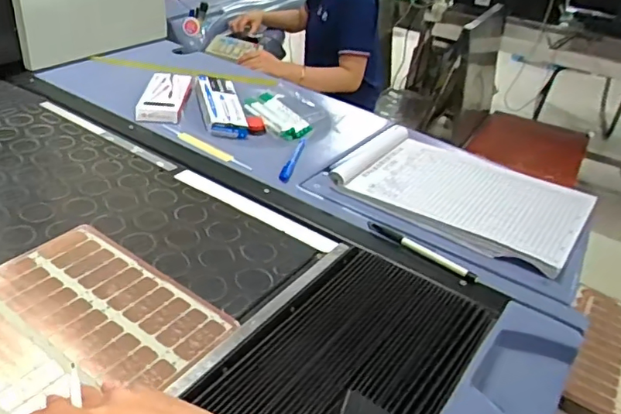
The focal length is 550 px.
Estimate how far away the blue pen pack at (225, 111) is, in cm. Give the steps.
Edge pixels: (213, 77), (230, 138)
True span ≈ 11.4 cm
Span in pixels = √((230 - 213)² + (138 - 77)²) = 63 px
Depth = focal length × true span / span in pixels = 550 × 11.4 / 63 = 99.5 cm
